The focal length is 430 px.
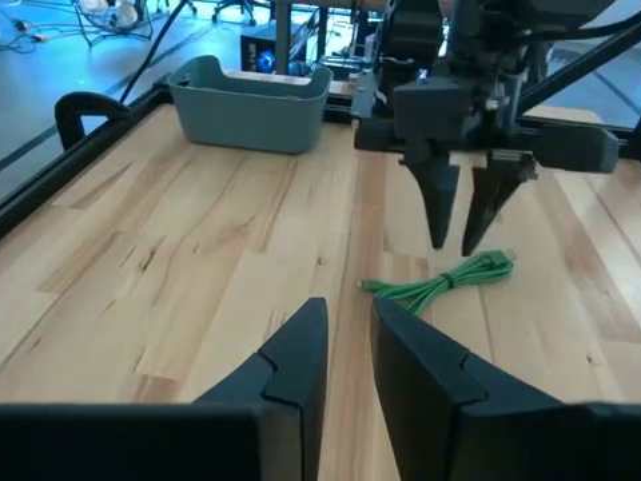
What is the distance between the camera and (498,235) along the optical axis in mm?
472

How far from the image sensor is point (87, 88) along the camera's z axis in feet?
10.35

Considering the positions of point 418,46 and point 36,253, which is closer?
point 36,253

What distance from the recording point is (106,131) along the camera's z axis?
583 millimetres

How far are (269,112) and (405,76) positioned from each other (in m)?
0.21

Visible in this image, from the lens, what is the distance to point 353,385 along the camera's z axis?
1.028 ft

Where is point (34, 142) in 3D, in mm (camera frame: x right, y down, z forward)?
(-1670, -572, 2467)

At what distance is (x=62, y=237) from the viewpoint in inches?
16.56

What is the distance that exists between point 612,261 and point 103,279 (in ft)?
1.64

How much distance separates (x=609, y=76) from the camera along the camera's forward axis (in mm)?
3539

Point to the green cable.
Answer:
(440,279)

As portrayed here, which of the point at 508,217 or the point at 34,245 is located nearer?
the point at 34,245

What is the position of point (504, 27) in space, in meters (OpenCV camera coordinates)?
(0.112, -0.131, 0.267)

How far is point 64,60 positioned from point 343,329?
4.25 m

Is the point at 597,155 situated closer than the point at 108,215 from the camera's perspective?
Yes

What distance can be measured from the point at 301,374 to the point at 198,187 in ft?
1.55

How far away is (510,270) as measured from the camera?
0.42m

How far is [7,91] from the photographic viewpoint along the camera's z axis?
303.2cm
